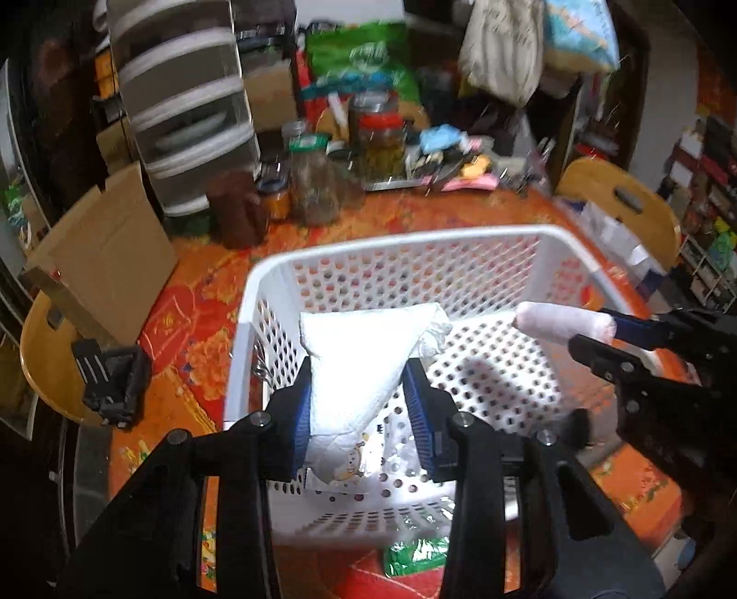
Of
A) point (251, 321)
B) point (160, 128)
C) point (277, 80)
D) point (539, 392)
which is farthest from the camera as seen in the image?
point (277, 80)

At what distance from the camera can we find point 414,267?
259 mm

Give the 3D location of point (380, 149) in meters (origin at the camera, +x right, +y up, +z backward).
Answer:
(0.037, 0.278, -0.502)

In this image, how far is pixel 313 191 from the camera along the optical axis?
435mm

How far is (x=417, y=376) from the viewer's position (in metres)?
0.10

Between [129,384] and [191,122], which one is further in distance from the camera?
[191,122]

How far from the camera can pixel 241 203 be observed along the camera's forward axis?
401mm

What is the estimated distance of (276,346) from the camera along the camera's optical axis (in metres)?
0.23

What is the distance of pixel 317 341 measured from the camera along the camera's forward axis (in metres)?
0.11

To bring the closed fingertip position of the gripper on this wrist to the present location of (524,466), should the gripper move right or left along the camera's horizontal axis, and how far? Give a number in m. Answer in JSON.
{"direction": "right", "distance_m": 0.046}

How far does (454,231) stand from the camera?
0.24 m

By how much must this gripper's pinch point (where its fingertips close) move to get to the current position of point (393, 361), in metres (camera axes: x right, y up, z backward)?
(0.013, 0.007, 0.021)

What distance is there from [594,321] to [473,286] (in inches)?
6.09

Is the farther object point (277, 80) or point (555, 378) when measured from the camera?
point (277, 80)

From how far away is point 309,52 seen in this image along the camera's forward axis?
745 millimetres

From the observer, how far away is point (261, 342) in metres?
0.20

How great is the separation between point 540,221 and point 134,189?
0.72 metres

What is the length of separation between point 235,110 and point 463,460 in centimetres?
57.1

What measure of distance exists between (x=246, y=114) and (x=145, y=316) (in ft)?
1.35

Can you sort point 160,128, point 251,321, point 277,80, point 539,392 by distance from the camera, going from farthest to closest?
point 277,80, point 160,128, point 539,392, point 251,321

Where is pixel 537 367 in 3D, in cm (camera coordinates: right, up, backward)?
(19.4, -8.2, -26.2)

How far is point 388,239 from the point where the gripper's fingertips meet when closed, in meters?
0.14

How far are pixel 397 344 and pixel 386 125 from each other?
0.49 metres

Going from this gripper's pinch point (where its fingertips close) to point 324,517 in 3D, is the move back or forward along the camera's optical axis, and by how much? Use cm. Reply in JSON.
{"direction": "forward", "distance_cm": 3.2}

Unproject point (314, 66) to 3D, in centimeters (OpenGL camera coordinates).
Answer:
(-17.0, 81.2, -76.8)

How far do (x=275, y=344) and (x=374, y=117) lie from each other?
45.5cm
